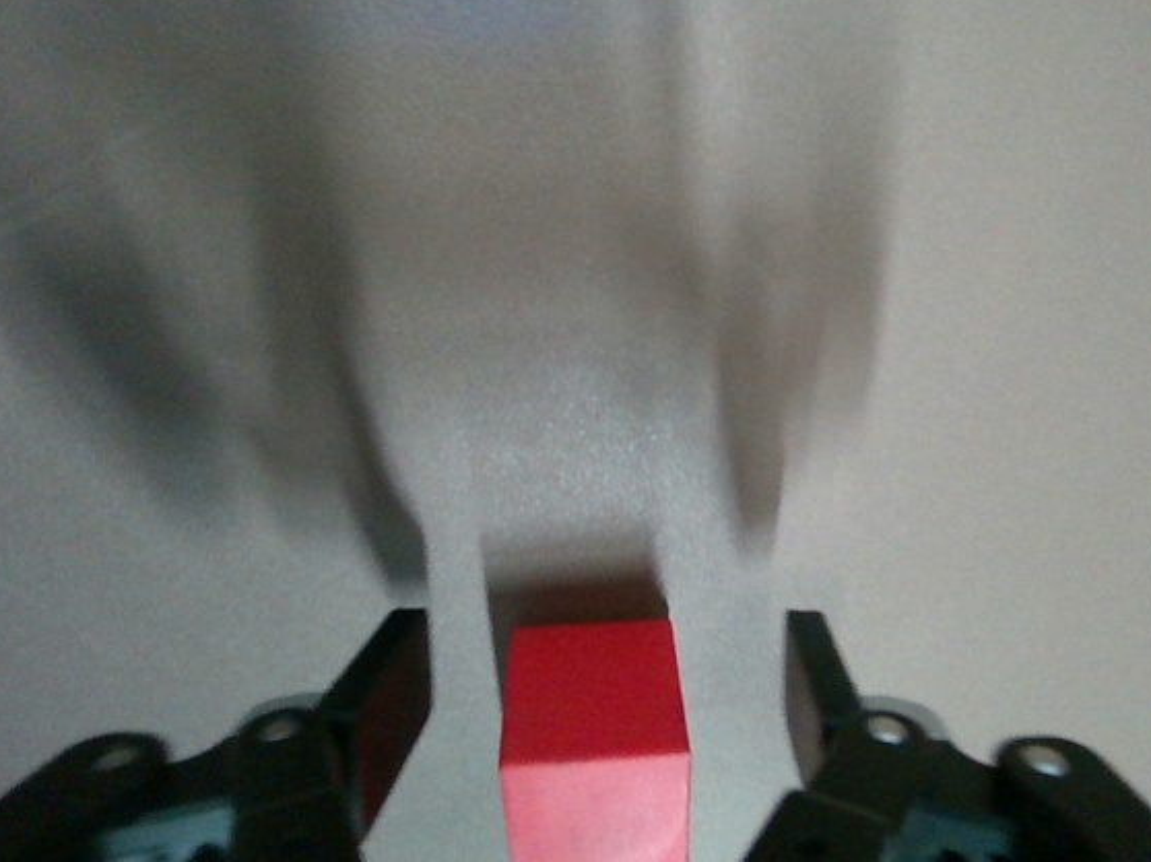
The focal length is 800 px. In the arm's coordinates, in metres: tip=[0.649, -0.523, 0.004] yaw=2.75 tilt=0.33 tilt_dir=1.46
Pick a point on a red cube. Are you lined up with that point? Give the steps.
Red cube: pixel (595, 737)
Where the gripper would land: (608, 678)
Offset right in the image ~ -0.003 m
Offset up in the image ~ 0.014 m, ignoring height (the point only appears below the landing spot because of the viewpoint)
Image right, in the arm's axes = (cos(yaw), sin(yaw)) = (cos(2.75), sin(2.75)) = (-0.924, 0.382)
Image up, in the arm's axes = (-sin(yaw), cos(yaw)) = (-0.382, -0.924)
Move = offset right * image right + offset up * image up = -0.003 * (-0.924, 0.382) + 0.014 * (-0.382, -0.924) = (-0.003, -0.014) m
New position = tip + move = (0.649, -0.523) + (-0.003, -0.014) = (0.646, -0.537) m
Distance to move = sqrt((-0.003)**2 + (-0.014)**2) = 0.014 m
Lined up (within 0.02 m)? 0.014 < 0.02, so yes
